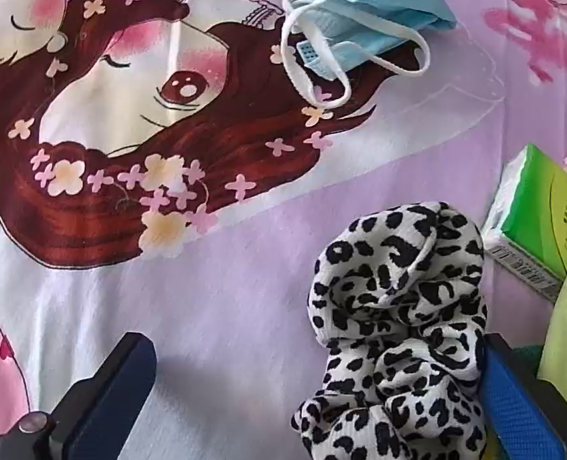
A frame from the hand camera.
Ranking the spot at (434, 32) and the spot at (308, 39) by distance from the camera, which comes out farther? Format: JSON
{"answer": "spot at (434, 32)"}
How far from the camera would you say the spot at (205, 239) is? Use meters. Format: JSON
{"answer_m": 0.138}
I need to know: is the spot at (10, 89) nearer the camera than the spot at (130, 311) is? Format: JSON
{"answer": false}
So how far away from us is the spot at (11, 319) in this picture? Use meters. Format: JSON
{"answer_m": 0.121}
Not the pixel distance, the real one: how far is the spot at (434, 32) from the spot at (130, 311)? Use meters. Format: JSON
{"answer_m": 0.201}
Please determine how far apart the spot at (308, 39) and the spot at (11, 319) are. Use meters. Format: JSON
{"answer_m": 0.157}
For this image, determine the depth of the spot at (0, 337). Use meters. Format: JSON
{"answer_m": 0.118}
